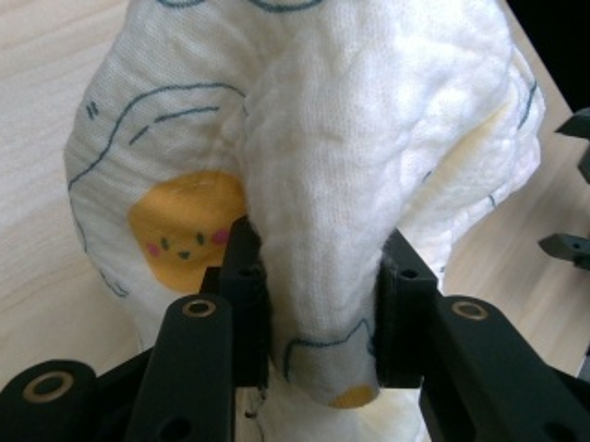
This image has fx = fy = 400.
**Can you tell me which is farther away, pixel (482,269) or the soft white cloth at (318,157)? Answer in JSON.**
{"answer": "pixel (482,269)"}

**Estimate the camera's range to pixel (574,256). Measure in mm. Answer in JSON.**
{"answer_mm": 235}

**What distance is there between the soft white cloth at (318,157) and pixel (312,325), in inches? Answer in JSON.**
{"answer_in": 1.2}

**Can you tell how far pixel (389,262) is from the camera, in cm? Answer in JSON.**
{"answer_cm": 8.0}

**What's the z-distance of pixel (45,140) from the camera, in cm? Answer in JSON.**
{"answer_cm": 15.3}

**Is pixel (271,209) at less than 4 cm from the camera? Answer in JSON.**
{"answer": false}

